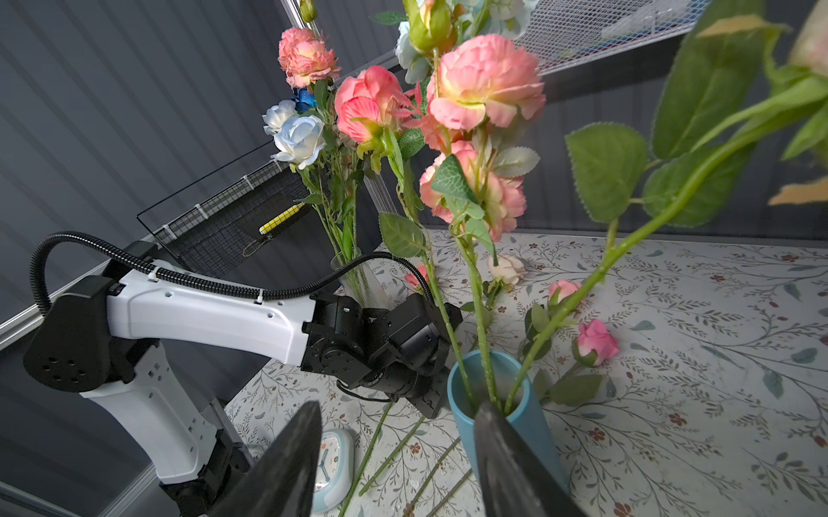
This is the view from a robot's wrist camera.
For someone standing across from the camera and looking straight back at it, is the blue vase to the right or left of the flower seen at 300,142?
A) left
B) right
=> A)
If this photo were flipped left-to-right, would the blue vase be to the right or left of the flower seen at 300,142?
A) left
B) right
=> A)
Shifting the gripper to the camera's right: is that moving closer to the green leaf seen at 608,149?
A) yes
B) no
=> A)
